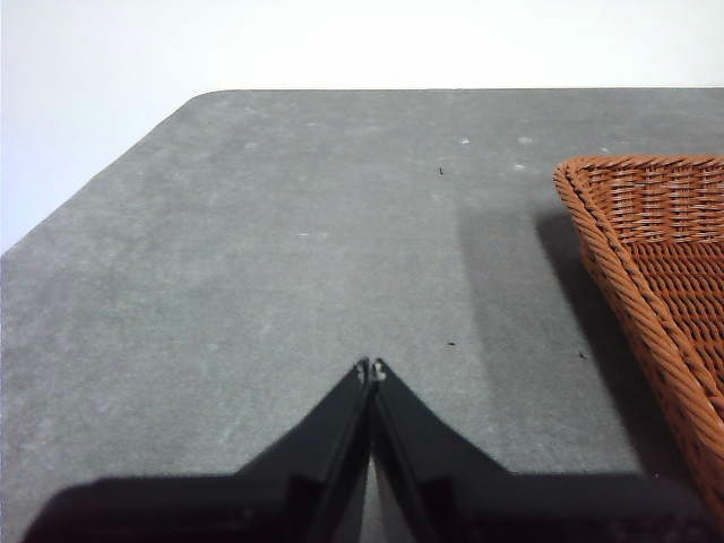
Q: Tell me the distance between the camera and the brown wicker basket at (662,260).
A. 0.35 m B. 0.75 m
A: A
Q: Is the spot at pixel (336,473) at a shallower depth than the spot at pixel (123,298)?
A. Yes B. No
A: A
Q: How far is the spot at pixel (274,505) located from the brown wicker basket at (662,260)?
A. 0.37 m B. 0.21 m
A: A
